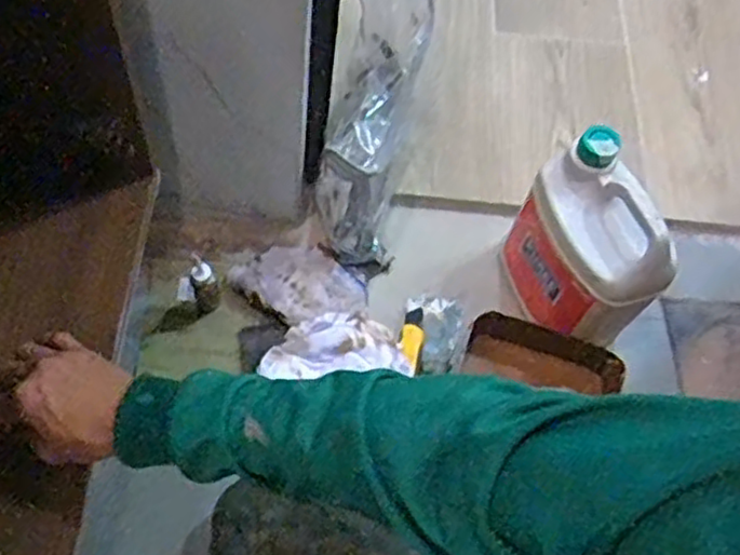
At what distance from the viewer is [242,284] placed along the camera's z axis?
91.0 centimetres

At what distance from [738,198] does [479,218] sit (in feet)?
1.133

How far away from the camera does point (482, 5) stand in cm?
121.8

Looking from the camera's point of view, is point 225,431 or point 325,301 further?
point 325,301

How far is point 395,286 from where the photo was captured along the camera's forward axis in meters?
0.976

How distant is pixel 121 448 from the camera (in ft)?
1.686

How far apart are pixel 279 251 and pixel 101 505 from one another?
383 millimetres

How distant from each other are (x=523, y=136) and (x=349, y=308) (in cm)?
38.3

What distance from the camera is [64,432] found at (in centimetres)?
51.0

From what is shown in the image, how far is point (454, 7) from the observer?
1.172 meters

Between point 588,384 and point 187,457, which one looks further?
point 588,384

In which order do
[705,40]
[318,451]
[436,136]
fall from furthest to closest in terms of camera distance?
[705,40], [436,136], [318,451]

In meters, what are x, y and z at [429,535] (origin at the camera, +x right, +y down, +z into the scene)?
(0.033, 0.147, 0.427)

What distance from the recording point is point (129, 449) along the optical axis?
0.514m

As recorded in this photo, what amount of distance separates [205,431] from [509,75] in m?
0.826

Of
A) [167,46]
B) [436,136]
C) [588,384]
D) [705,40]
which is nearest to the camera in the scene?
[167,46]

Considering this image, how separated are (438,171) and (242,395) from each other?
0.634m

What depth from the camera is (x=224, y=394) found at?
491mm

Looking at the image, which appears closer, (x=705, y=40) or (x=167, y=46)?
(x=167, y=46)

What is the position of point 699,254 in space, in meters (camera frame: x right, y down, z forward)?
(0.434, -0.031, 1.022)

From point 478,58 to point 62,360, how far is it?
82.0 centimetres

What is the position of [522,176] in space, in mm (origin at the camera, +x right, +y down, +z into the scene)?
(210, -141, 1048)

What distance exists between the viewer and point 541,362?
877mm
